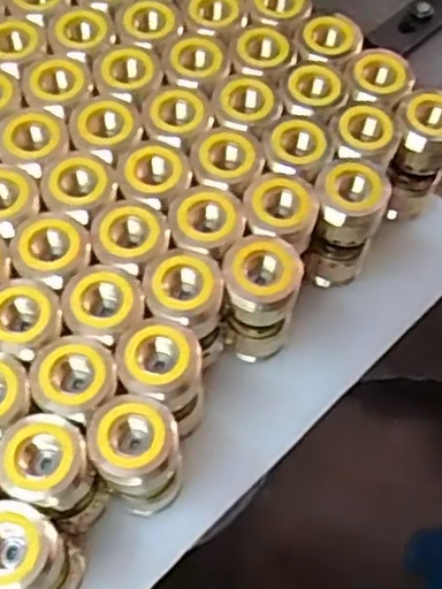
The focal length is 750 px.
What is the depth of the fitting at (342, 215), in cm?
45.7
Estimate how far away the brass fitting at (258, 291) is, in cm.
42.7
